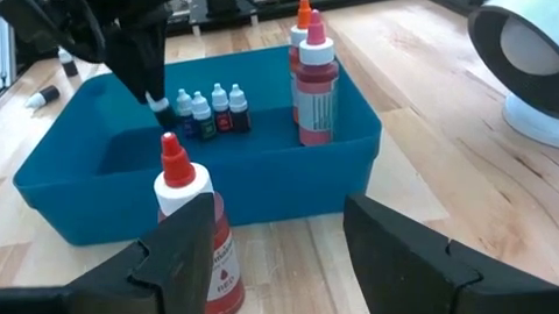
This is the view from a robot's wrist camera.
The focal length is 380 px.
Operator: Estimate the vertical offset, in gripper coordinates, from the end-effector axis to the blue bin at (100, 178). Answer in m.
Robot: 0.050 m down
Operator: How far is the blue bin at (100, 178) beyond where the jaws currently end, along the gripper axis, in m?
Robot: ~0.118 m
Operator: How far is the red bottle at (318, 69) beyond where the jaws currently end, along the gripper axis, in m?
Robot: ~0.205 m
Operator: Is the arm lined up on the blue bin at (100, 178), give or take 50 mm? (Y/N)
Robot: N
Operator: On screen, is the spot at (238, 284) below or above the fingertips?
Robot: below
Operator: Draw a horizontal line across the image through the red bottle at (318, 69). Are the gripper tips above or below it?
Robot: below
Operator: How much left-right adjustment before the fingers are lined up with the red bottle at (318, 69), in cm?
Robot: 5.0 cm right
